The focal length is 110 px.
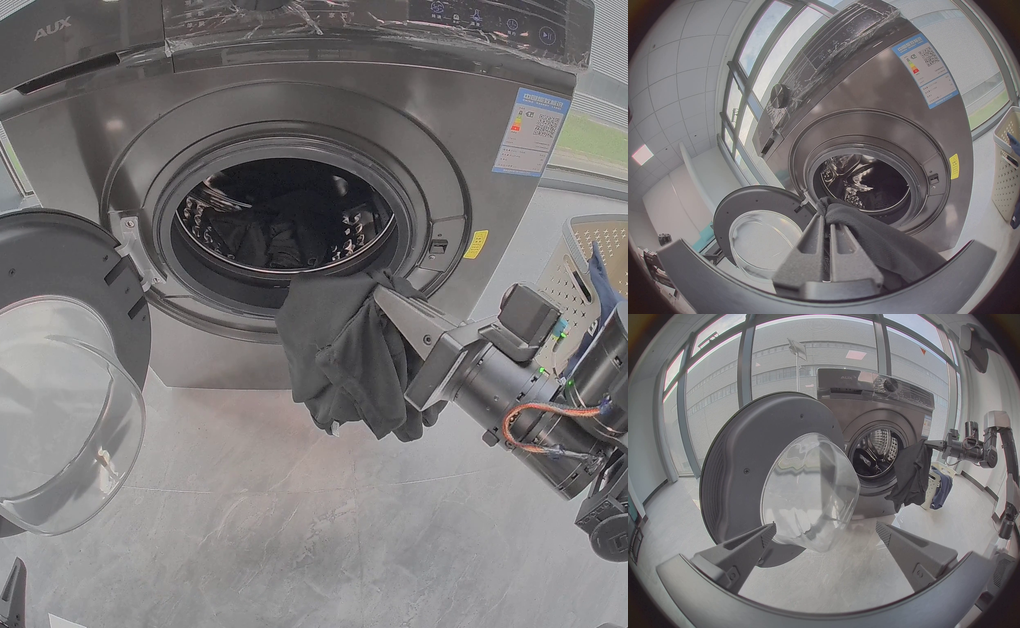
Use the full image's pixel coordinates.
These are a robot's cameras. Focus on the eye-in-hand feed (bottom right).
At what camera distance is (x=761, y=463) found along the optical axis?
135mm

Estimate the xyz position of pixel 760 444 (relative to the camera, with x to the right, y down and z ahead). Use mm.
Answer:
(-83, -35, 128)

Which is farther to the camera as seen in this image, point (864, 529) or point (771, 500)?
point (864, 529)

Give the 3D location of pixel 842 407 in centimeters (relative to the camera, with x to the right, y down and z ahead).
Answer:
(7.1, -23.9, 36.6)

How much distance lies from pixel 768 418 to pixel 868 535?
76.6cm

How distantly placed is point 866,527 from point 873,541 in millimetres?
107

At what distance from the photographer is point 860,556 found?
0.474 metres

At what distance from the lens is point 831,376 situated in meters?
0.302

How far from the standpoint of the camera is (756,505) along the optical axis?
0.142m

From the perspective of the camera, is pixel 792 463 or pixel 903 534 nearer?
pixel 903 534

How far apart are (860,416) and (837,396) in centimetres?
11.7

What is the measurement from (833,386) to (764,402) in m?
0.302

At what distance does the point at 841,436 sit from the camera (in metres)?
0.351

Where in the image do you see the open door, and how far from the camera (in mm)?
[771, 469], 152 mm

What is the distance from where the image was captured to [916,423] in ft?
1.241

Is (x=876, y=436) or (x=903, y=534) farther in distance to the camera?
(x=876, y=436)

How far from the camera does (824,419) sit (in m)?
0.236

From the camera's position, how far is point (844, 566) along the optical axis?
431 millimetres
